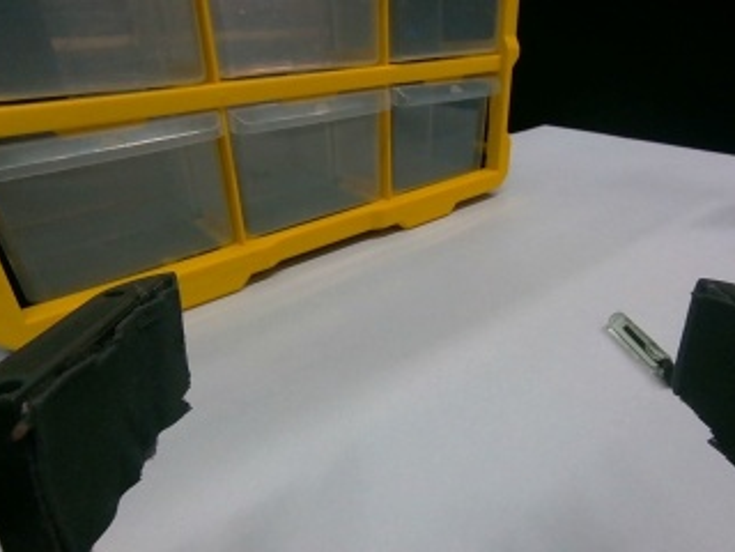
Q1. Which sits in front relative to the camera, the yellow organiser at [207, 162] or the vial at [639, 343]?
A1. the vial

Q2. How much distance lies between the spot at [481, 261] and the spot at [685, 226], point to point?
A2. 17.7cm

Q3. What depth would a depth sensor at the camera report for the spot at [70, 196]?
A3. 25.1cm

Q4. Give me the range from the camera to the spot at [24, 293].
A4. 25.4cm

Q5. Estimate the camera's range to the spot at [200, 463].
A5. 19.3cm

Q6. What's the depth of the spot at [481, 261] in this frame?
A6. 33.9cm

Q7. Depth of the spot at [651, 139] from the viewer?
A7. 70.3cm

